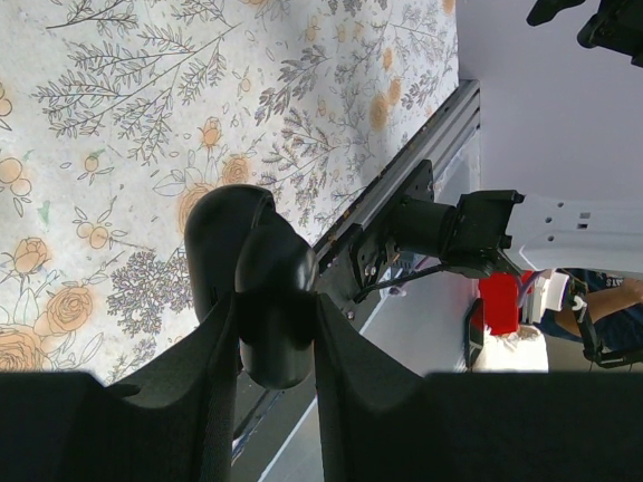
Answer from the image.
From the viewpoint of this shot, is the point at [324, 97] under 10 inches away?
No
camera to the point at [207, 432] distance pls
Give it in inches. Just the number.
2.8
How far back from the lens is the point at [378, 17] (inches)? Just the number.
18.7
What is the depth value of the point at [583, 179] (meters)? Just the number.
0.776
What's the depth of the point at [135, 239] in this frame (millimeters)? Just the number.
285
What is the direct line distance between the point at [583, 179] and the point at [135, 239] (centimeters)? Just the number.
72.3
